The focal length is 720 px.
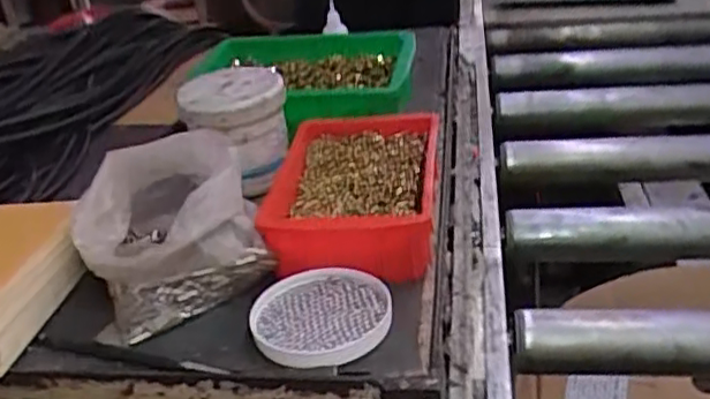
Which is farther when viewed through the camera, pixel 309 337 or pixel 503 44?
pixel 503 44

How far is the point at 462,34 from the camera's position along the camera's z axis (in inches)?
40.21

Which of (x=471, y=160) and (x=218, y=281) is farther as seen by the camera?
(x=471, y=160)

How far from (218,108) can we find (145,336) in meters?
0.207

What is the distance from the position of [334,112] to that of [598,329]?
12.67 inches

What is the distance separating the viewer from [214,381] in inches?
18.48

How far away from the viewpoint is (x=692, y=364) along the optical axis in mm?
507

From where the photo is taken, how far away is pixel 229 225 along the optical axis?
20.64 inches

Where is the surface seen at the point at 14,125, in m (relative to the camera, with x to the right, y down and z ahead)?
(-0.331, -0.072, 0.696)

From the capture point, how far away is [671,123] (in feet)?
2.845

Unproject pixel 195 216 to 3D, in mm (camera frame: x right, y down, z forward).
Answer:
(-114, 12, 509)

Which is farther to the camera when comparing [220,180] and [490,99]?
[490,99]

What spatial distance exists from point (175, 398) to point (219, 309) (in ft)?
0.274

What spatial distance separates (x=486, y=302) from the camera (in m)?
0.532

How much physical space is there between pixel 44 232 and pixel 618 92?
63.7cm

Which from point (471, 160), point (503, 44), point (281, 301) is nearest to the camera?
point (281, 301)

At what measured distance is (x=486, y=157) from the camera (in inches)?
28.66

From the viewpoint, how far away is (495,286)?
1.807ft

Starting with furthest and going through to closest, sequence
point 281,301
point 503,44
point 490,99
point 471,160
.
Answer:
point 503,44
point 490,99
point 471,160
point 281,301

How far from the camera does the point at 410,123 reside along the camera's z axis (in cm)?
64.2

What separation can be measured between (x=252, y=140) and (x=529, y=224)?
0.857ft

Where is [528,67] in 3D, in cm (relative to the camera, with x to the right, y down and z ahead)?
(22.9, -17.5, 94.6)

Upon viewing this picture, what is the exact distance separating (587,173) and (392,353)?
385 mm
